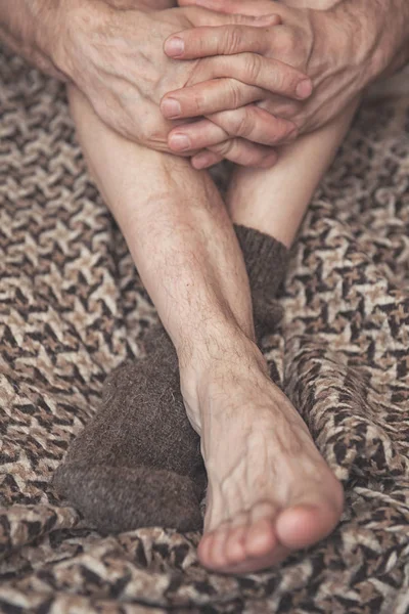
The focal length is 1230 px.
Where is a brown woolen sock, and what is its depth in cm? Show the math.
Location: (156, 426)
Opposite edges: (95, 524), (270, 238)
Size in the image = sqrt((270 - 95)**2 + (524 - 238)**2) = 335 px
True size ~ 28.0 cm
Distance from the camera = focal length * true size / size in the image = 1230 * 28.0 / 335 = 102.8 cm
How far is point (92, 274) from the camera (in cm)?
124.3
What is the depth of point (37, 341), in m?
1.165
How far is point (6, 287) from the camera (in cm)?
119.4
